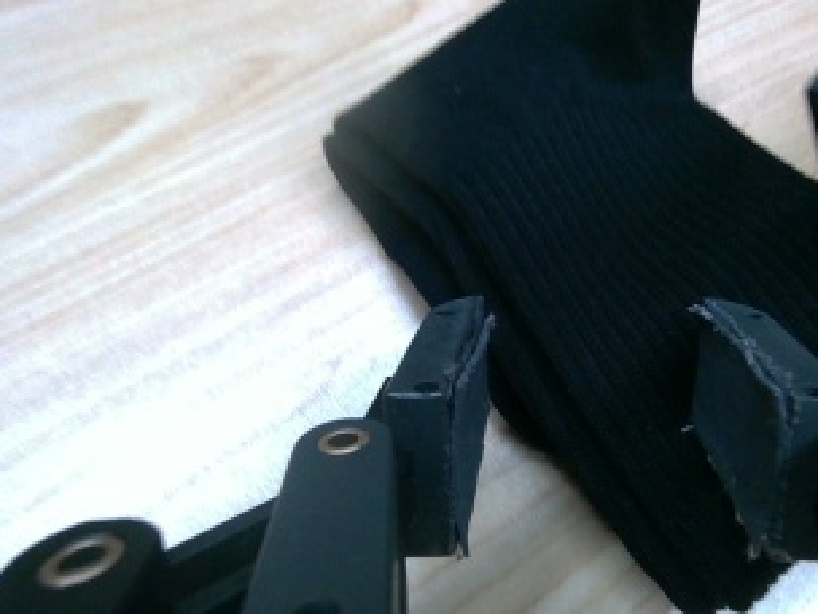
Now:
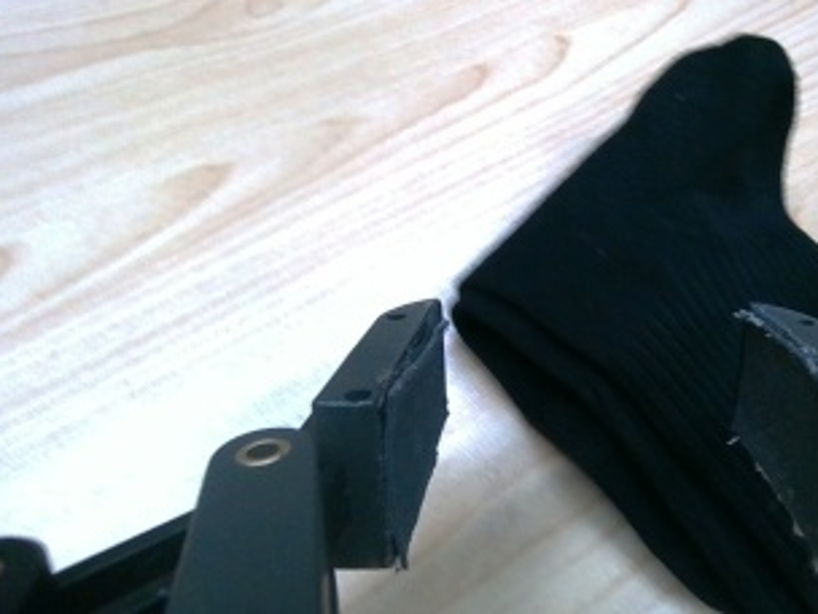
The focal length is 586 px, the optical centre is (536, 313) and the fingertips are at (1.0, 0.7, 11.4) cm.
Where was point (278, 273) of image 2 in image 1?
[192, 205]
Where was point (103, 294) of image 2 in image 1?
[6, 230]
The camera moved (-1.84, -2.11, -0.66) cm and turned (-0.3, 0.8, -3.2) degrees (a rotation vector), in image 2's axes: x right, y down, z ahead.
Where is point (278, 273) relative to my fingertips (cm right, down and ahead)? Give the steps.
In image 1: (192, 205)
Lens distortion: small
Corrected for the turn = (192, 205) rotated by (0.3, -0.8, 3.2) degrees = (187, 181)
Parallax in y = 181 - 273 = -92 px
Pixels from centre = 181 - 313 = -132 px
Depth = (focal length * move down - pixels from centre * move ahead) / parallax = (586 * (-2.11) - (-132) * (-0.66)) / (-92) = (-1236.46 - 87.12) / (-92) = -1323.58 / (-92) = 14.4 cm
Right of the camera = (x - centre x) * depth / focal length = (278 - 536) * 14.4 / 586 = -6.3 cm
Down from the camera = (y - centre y) * depth / focal length = (273 - 313) * 14.4 / 586 = -1.0 cm
From the fingertips = (right, down, depth) - fingertips = (-6.3, -1.0, 14.4) - (1.0, 0.7, 11.4) = (-7.3, -1.7, 3.0) cm
If I closed now, would that point be between the fingertips? no
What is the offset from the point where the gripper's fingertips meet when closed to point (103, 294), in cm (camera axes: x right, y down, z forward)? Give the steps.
In image 1: (6, 230)
Lens distortion: small
Corrected for the turn = (6, 230) rotated by (0.3, -0.8, 3.2) degrees = (-4, 196)
Parallax in x = -4 - 103 = -107 px
Pixels from centre = -4 - 536 = -540 px
Depth = (focal length * move right - pixels from centre * move ahead) / parallax = (586 * (-1.84) - (-540) * (-0.66)) / (-107) = (-1078.24 - 356.4) / (-107) = -1434.64 / (-107) = 13.4 cm
Right of the camera = (x - centre x) * depth / focal length = (103 - 536) * 13.4 / 586 = -9.9 cm
Down from the camera = (y - centre y) * depth / focal length = (294 - 313) * 13.4 / 586 = -0.4 cm
From the fingertips = (right, down, depth) - fingertips = (-9.9, -0.4, 13.4) - (1.0, 0.7, 11.4) = (-10.9, -1.1, 2.0) cm
If I closed now, would that point be between the fingertips? no
